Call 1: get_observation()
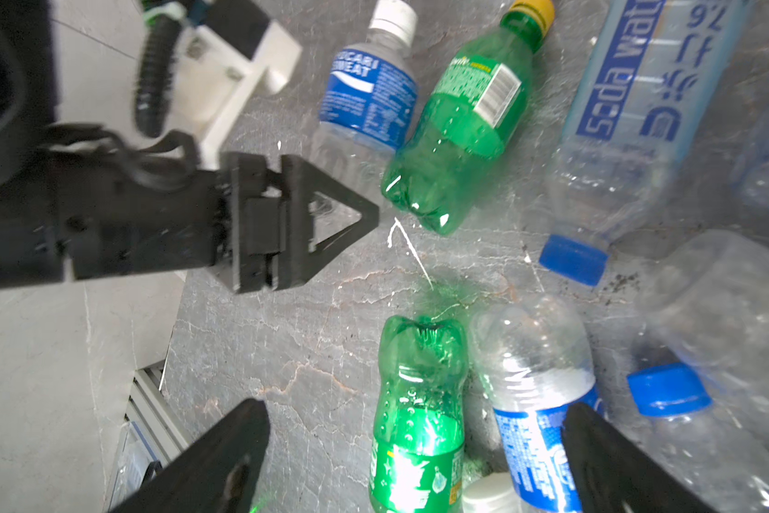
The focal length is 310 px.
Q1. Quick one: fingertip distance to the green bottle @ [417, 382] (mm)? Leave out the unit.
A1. 101

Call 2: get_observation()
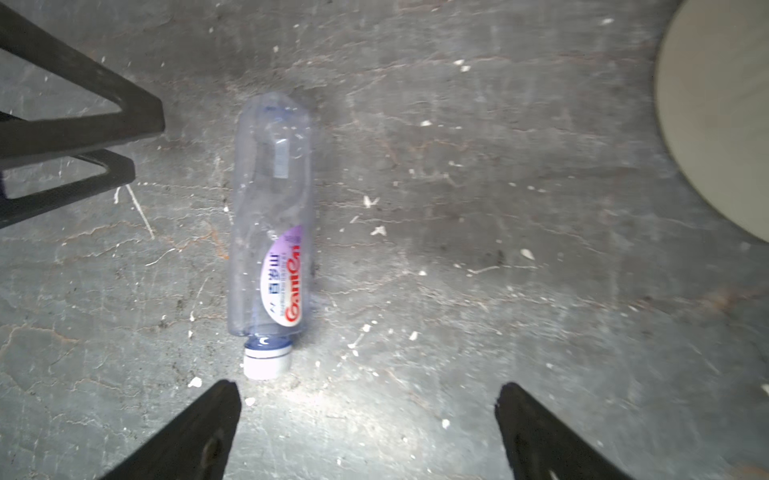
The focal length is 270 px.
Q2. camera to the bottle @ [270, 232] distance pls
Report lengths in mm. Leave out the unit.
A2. 175

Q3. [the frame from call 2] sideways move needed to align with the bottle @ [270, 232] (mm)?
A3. 61 to the left

